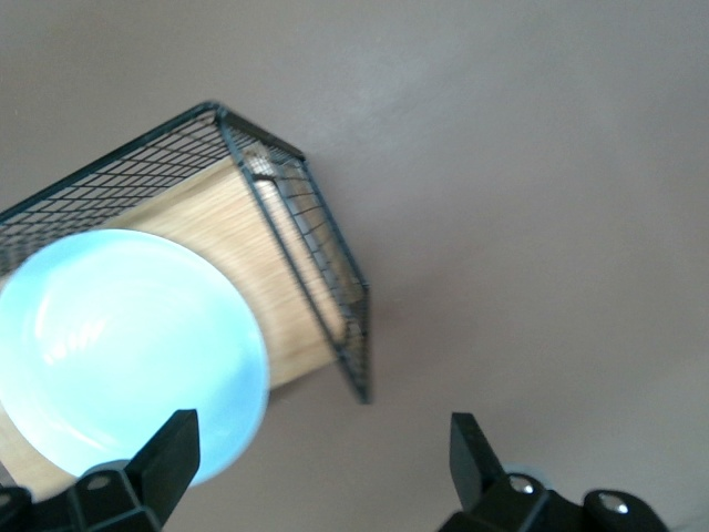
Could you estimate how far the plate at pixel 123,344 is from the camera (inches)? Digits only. 11.0
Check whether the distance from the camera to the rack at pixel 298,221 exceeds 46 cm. No.
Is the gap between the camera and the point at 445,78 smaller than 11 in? No.
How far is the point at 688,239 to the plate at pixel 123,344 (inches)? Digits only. 20.3
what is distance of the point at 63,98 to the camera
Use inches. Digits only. 16.7
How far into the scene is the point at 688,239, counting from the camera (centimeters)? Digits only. 42.9
